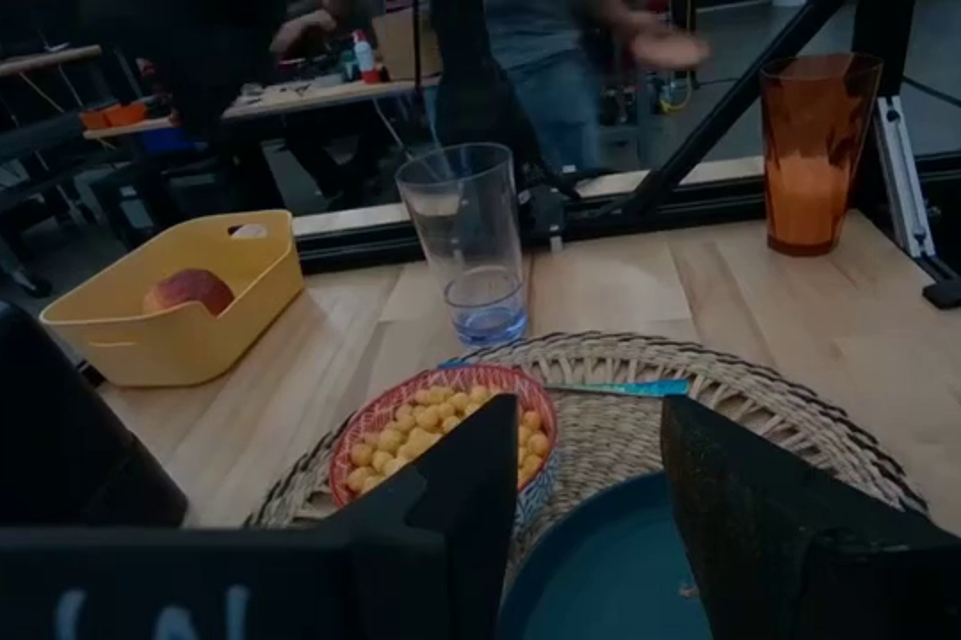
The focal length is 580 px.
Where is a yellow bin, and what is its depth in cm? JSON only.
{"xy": [169, 347], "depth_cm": 45.0}
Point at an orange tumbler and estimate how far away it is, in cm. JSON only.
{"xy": [817, 88], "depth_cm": 44.8}
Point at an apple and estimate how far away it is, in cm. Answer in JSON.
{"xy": [196, 285], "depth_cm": 49.4}
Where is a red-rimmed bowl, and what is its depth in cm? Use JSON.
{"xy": [461, 379], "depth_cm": 34.3}
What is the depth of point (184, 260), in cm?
59.1
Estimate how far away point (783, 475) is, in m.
0.072
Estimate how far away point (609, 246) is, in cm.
58.9
